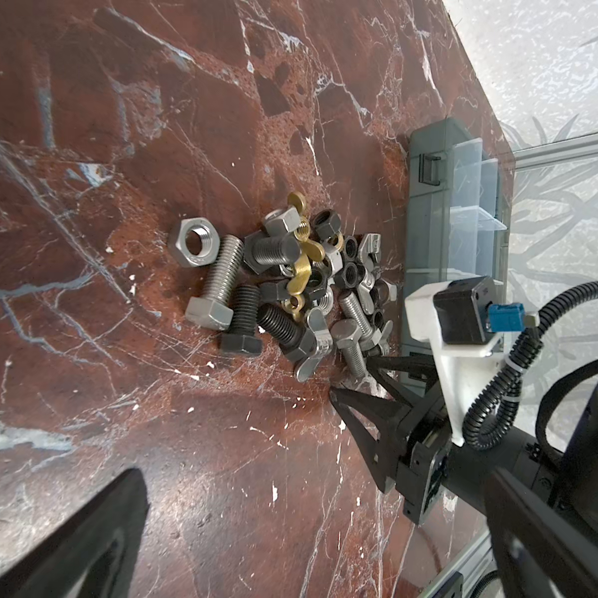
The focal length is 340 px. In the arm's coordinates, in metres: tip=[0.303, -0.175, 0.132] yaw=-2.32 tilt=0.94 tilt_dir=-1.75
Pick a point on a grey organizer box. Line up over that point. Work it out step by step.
Grey organizer box: pixel (437, 256)
Spot straight below the gripper: (141, 400)
Gap right in the image ≈ 0.271 m
Gap up in the image ≈ 0.086 m
Image right, in the arm's axes = (cos(yaw), sin(yaw)) = (cos(-2.32), sin(-2.32)) = (-0.681, -0.732)
Image up, in the arm's axes = (-sin(yaw), cos(yaw)) = (0.732, -0.681)
Move = gap right × image right + gap up × image up = 0.271 × (-0.681, -0.732) + 0.086 × (0.732, -0.681) = (-0.122, -0.257) m
New position = tip + move = (0.303, -0.175) + (-0.122, -0.257) = (0.181, -0.432) m
Distance to move = √((-0.122)² + (-0.257)²) = 0.284 m
Already lined up (within 0.02 m)? 0.284 ≥ 0.02, so no
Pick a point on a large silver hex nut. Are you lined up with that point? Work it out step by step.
Large silver hex nut: pixel (191, 225)
Spot straight below the gripper: (141, 400)
Gap right in the image ≈ 0.019 m
Gap up in the image ≈ 0.085 m
Image right, in the arm's axes = (cos(yaw), sin(yaw)) = (cos(-2.32), sin(-2.32)) = (-0.681, -0.732)
Image up, in the arm's axes = (-sin(yaw), cos(yaw)) = (0.732, -0.681)
Move = gap right × image right + gap up × image up = 0.019 × (-0.681, -0.732) + 0.085 × (0.732, -0.681) = (0.049, -0.072) m
New position = tip + move = (0.303, -0.175) + (0.049, -0.072) = (0.352, -0.247) m
Distance to move = √(0.049² + (-0.072)²) = 0.087 m
Lined up (within 0.02 m)? 0.087 ≥ 0.02, so no
